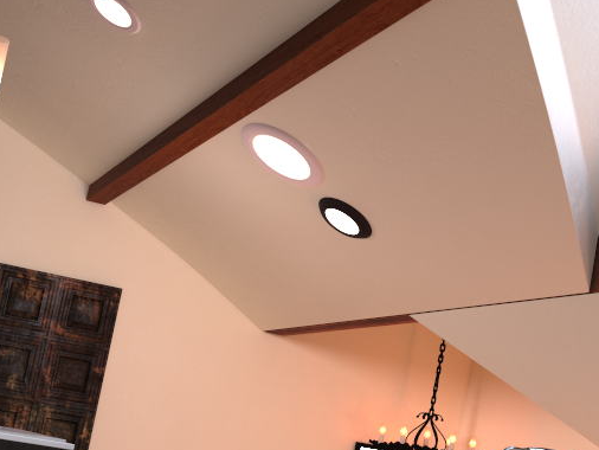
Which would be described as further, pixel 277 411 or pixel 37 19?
pixel 277 411

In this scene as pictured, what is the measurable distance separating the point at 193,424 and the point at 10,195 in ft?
4.99

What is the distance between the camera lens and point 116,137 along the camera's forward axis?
15.3ft

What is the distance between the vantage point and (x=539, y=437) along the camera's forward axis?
18.1ft

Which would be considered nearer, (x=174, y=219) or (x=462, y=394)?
(x=174, y=219)

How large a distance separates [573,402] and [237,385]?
7.61 ft

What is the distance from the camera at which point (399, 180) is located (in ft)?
11.7

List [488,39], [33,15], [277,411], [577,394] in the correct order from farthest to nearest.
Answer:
[277,411], [33,15], [577,394], [488,39]

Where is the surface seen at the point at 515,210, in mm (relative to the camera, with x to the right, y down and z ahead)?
(653, -40, 3295)

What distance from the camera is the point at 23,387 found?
16.6 feet

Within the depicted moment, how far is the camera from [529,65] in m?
2.74

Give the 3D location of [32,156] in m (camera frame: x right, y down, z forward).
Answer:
(-1.36, -0.35, 5.33)

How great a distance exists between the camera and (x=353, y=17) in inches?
112

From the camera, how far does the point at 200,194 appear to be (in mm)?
4681

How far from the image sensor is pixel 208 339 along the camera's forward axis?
5.57m

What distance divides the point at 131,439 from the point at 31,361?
0.67 m

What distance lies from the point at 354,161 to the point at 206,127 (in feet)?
2.00

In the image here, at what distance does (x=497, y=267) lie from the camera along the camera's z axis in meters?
3.62

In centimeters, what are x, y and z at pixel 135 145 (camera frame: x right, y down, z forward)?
(-72, -35, 461)

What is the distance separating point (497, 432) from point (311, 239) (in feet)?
6.87

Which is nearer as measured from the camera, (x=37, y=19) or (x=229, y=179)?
(x=37, y=19)

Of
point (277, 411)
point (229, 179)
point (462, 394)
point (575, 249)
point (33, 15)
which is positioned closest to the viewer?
point (575, 249)

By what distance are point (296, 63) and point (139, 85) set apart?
1079mm
